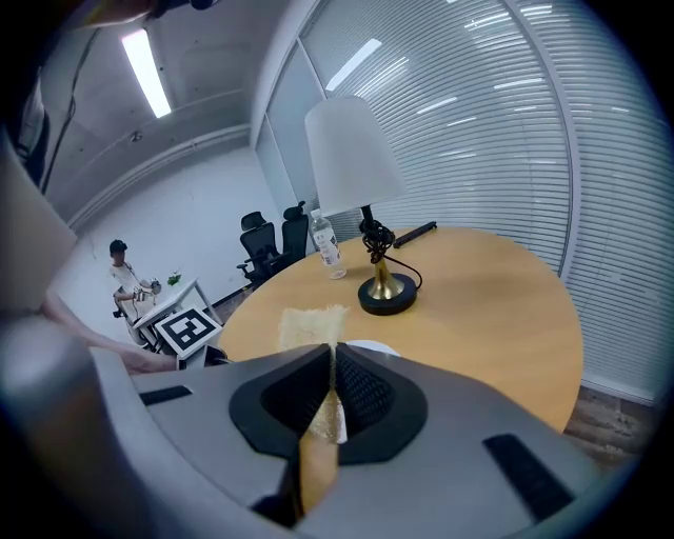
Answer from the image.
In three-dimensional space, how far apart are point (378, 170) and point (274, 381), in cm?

About 24.0 centimetres

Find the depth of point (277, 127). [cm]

About 139.6 centimetres

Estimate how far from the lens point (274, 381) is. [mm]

About 56 millimetres

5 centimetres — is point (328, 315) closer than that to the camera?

No

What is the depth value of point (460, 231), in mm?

About 538 millimetres

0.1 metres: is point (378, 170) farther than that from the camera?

Yes

